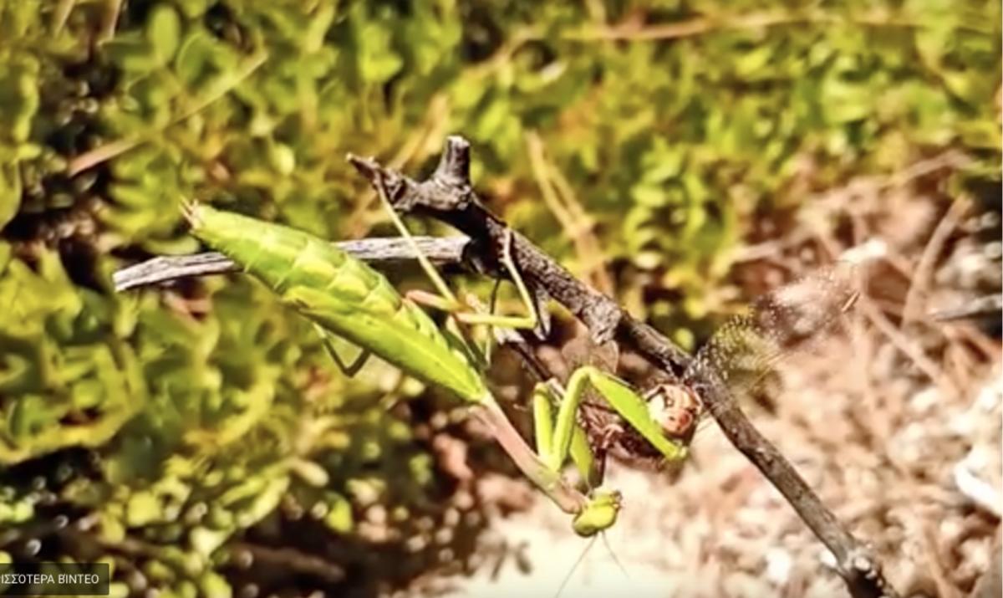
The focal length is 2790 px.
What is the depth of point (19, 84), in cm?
39.0
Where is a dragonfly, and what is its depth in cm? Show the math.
Position in the image: (713, 363)
Endpoints: (585, 436), (857, 281)
Size in the image = sqrt((857 - 585)^2 + (436 - 281)^2) = 313 px
True size ≈ 4.4 cm
Depth = focal length * true size / size in the image = 2790 * 4.4 / 313 = 39.2 cm
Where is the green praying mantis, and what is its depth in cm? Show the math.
Position in the image: (447, 350)
Endpoints: (186, 205), (684, 457)
Size in the image = sqrt((684 - 186)^2 + (457 - 205)^2) = 558 px
True size ≈ 7.3 cm
Depth = focal length * true size / size in the image = 2790 * 7.3 / 558 = 36.5 cm
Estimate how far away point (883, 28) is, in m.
0.433
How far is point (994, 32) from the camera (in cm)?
43.3
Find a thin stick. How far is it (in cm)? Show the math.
Position in the image: (224, 263)
Endpoints: (112, 278), (467, 242)
Size in the image = sqrt((467 - 112)^2 + (278 - 242)^2) = 357 px
True size ≈ 4.8 cm
Depth = focal length * true size / size in the image = 2790 * 4.8 / 357 = 37.5 cm
